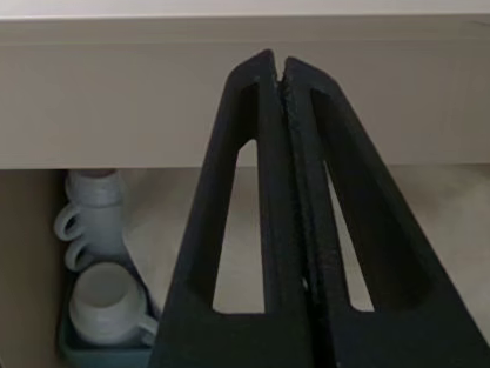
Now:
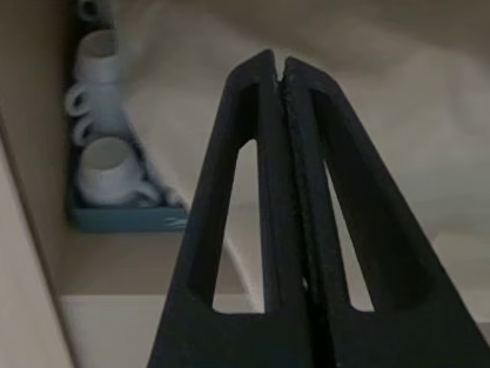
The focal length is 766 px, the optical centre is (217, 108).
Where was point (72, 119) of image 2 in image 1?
[63, 243]
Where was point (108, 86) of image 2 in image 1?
[106, 209]
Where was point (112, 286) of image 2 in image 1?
out of view
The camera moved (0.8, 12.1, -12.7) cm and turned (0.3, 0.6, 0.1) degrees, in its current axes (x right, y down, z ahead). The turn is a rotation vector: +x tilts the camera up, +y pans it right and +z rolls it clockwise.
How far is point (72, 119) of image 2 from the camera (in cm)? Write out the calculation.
Match in image 1: (63, 243)
Lens distortion: small
With the camera's turn undone = (63, 243) rotated by (-0.3, -0.6, -0.1) degrees = (55, 248)
Disparity in y = 248 - 119 = 129 px
Pixels from centre = 248 - 108 = 140 px
Depth = (focal length × move down - pixels from centre × move ahead) / disparity = (766 × 12.1 - 140 × (-12.7)) / 129 = (9268.6 - (-1778)) / 129 = 11046.6 / 129 = 85.6 cm
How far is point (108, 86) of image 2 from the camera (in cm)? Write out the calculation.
Match in image 1: (106, 209)
Lens distortion: small
With the camera's turn undone = (106, 209) rotated by (-0.3, -0.6, -0.1) degrees = (98, 213)
Disparity in y = 213 - 86 = 127 px
Pixels from centre = 213 - 108 = 105 px
Depth = (focal length × move down - pixels from centre × move ahead) / disparity = (766 × 12.1 - 105 × (-12.7)) / 127 = (9268.6 - (-1333.5)) / 127 = 10602.1 / 127 = 83.5 cm
